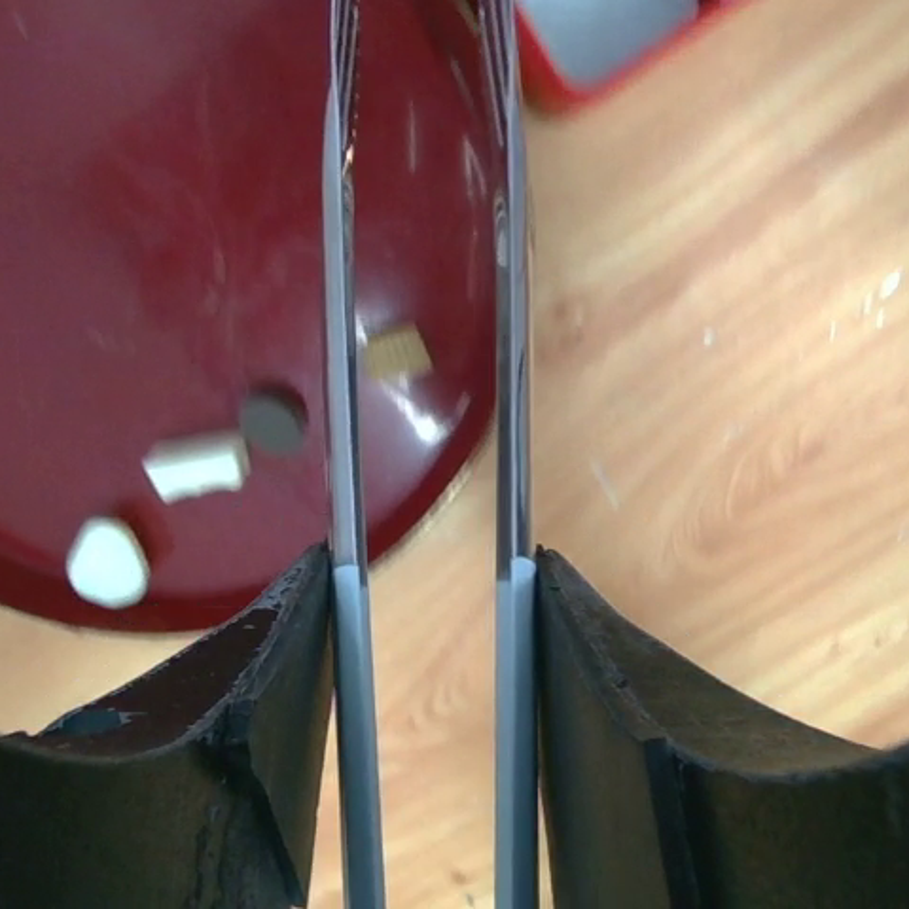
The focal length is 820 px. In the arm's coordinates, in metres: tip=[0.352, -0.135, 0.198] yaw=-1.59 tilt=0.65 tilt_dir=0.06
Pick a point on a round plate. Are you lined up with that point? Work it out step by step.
Round plate: pixel (63, 150)
Going straight down, the gripper lands at: (461, 397)
Offset right in the image ≈ -0.150 m
Offset up in the image ≈ 0.089 m
Image right, in the arm's axes = (cos(yaw), sin(yaw)) = (cos(-1.59), sin(-1.59)) = (-0.019, -1.000)
Image up, in the arm's axes = (-sin(yaw), cos(yaw)) = (1.000, -0.019)
Move = offset right × image right + offset up × image up = -0.150 × (-0.019, -1.000) + 0.089 × (1.000, -0.019) = (0.092, 0.148) m
Target = tip + move = (0.352, -0.135) + (0.092, 0.148) = (0.444, 0.013) m
Length of the move = √(0.092² + 0.148²) = 0.174 m
Lined up (within 0.02 m)? 0.174 ≥ 0.02, so no
